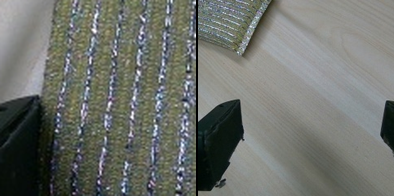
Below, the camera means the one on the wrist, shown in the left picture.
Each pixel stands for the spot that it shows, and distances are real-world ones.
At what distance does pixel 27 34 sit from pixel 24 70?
0.036 feet

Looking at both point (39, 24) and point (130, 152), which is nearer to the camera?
point (130, 152)

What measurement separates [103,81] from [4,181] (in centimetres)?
3.1

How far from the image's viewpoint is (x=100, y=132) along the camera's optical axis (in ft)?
0.29

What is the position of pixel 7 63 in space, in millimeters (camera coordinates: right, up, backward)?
(-26, 10, -118)

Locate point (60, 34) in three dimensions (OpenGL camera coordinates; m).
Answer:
(-0.009, 0.016, -0.096)

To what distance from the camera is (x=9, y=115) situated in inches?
3.37

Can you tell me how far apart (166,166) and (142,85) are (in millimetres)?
20

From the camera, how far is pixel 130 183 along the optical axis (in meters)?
0.08

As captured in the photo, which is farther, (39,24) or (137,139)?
(39,24)

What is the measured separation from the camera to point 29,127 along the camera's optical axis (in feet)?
0.29

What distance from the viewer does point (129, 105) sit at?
0.09 meters

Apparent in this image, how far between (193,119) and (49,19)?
0.190 ft

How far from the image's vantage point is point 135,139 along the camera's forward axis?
3.34 inches

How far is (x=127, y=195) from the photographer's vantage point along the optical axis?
0.08 m

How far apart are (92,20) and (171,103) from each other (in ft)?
0.10

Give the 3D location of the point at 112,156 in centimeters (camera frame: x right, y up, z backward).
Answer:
(0.4, -1.3, -8.6)

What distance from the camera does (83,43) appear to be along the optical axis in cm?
9.3

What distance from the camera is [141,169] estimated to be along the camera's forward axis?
0.08 metres

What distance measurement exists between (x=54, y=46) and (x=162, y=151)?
0.04m
